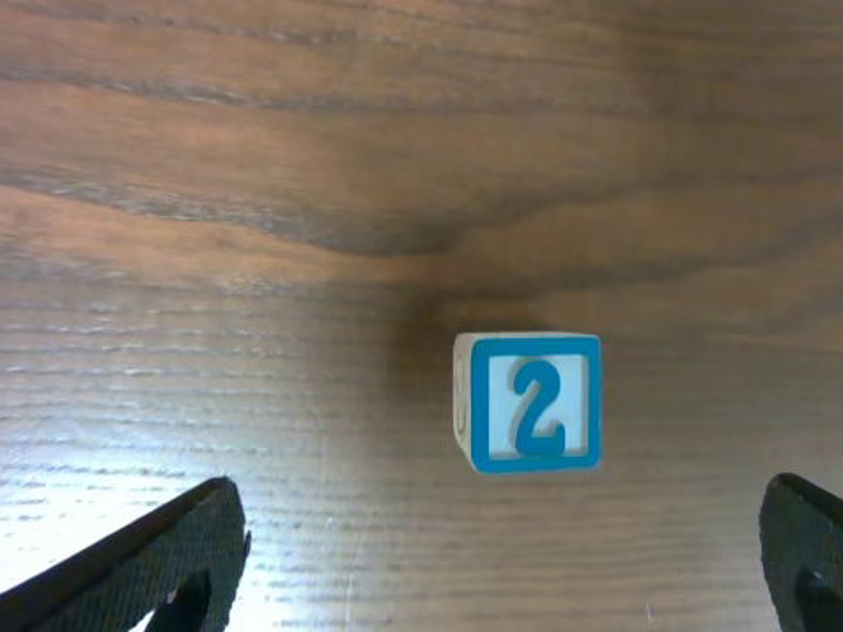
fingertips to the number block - Right by 7 mm, up by 6 mm, forward by 37 mm
